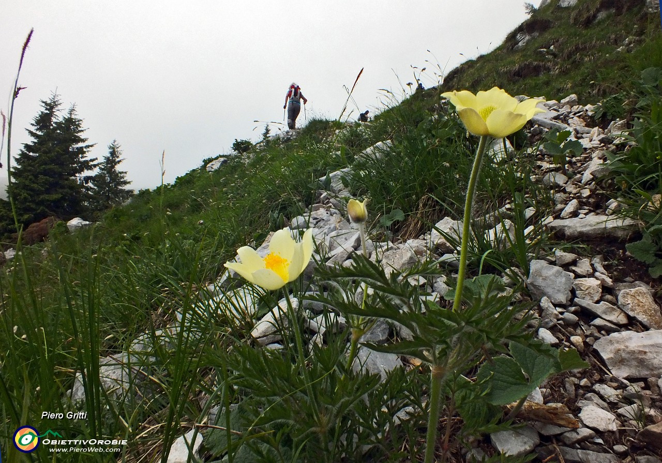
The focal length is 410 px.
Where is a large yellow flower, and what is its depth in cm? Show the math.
Pixel: (492, 112)
Edge pixels: (441, 94), (543, 112)
Apparent size = √((543 − 441)² + (112 − 94)²) = 104 px
True size ≈ 6.4 cm
Distance from the camera = focal length × true size / apparent size = 410 × 6.4 / 104 = 25.2 cm
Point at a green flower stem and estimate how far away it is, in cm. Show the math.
Pixel: (466, 221)
Edge pixels: (454, 311), (483, 135)
Apparent size = √((483 − 454)² + (311 − 135)²) = 178 px
True size ≈ 10.3 cm
Distance from the camera = focal length × true size / apparent size = 410 × 10.3 / 178 = 23.7 cm
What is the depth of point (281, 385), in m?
0.245
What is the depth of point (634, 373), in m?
0.305
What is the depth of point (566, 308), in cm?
37.1
